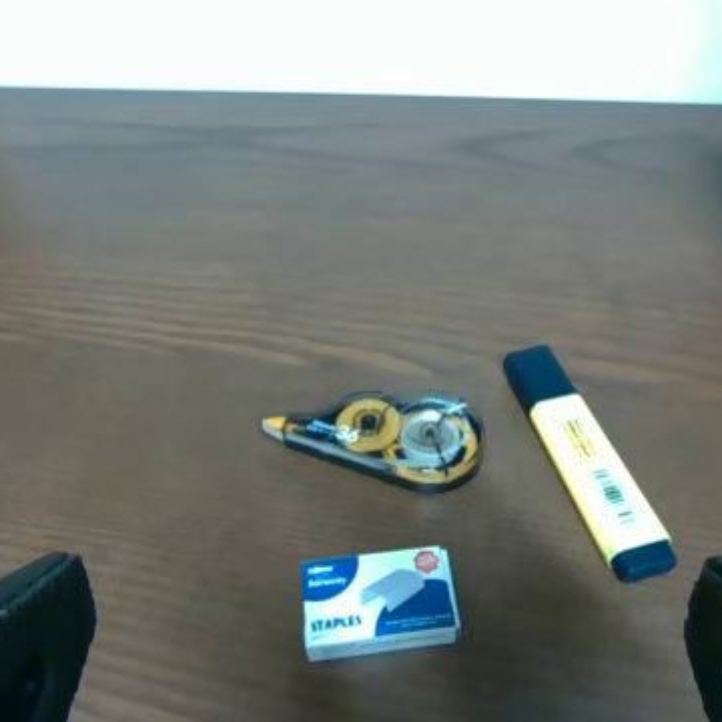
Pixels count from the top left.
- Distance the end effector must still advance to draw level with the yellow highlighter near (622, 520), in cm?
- Around 12.2 cm
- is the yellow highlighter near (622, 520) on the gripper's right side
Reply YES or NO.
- YES
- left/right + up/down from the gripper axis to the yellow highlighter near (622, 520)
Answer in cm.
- 8.9 cm right / 8.8 cm down
